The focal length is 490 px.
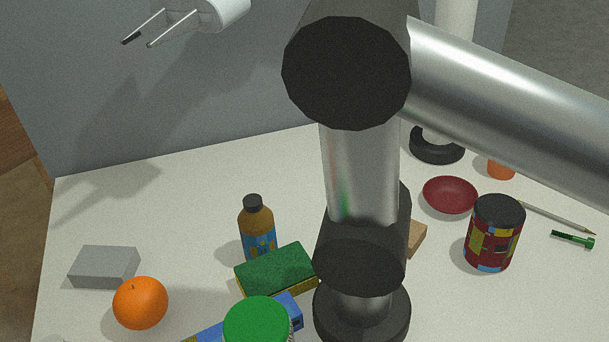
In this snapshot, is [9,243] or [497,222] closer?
[497,222]

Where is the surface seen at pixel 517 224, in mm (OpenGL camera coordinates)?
(305, -76, -707)

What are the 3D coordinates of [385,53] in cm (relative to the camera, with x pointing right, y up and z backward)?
(6.3, 9.1, -38.2)

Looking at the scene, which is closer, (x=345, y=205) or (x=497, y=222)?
(x=345, y=205)

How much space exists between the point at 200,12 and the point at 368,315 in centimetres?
46.3

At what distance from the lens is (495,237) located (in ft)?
2.360

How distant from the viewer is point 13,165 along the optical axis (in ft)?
5.236

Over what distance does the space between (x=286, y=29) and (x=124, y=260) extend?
0.513 m

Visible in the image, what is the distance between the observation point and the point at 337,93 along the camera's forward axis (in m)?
0.415

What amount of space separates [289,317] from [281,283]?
0.147m

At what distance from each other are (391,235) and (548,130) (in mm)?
219

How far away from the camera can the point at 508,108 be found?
0.382 metres

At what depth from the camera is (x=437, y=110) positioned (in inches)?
15.80

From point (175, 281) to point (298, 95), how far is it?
19.21 inches

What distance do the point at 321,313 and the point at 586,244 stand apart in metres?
0.446

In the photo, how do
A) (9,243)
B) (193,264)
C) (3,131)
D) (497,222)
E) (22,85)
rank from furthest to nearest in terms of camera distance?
1. (9,243)
2. (3,131)
3. (22,85)
4. (193,264)
5. (497,222)

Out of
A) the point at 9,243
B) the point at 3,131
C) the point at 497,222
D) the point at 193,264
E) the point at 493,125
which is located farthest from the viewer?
the point at 9,243

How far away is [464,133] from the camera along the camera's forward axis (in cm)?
40.5

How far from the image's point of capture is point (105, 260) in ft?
2.601

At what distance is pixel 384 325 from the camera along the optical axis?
0.679 m

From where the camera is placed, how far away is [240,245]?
0.846 metres

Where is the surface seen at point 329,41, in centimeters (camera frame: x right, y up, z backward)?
(2.0, 10.1, -38.6)

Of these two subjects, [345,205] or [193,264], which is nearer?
[345,205]
